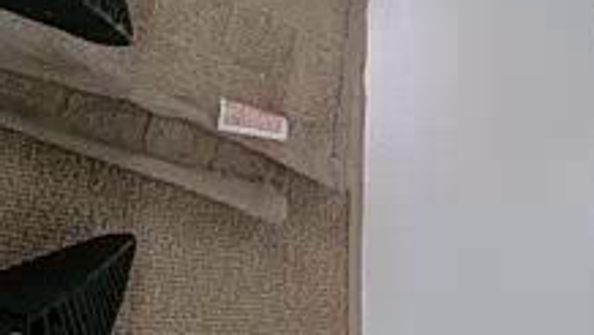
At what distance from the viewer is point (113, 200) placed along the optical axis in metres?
0.218

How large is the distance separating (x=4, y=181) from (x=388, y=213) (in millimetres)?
167

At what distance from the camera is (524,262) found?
0.335 metres

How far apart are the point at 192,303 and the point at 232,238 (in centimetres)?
2.9

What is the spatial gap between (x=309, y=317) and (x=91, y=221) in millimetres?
94

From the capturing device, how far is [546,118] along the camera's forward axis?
0.383 meters

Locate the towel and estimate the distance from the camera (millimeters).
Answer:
(235, 303), 233 millimeters

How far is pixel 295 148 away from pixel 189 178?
0.050m

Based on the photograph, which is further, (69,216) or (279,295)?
(279,295)

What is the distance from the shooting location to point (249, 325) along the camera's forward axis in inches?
9.19

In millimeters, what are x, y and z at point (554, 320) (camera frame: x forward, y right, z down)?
(337, 150, 89)

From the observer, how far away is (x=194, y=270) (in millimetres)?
227

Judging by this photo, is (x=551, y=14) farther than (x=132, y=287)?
Yes

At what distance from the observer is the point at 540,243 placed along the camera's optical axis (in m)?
0.347

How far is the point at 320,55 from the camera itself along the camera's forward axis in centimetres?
27.8

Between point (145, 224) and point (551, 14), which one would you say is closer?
point (145, 224)

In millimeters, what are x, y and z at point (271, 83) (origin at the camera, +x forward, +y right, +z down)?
(259, -11, -37)

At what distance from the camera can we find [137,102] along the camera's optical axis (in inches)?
8.84
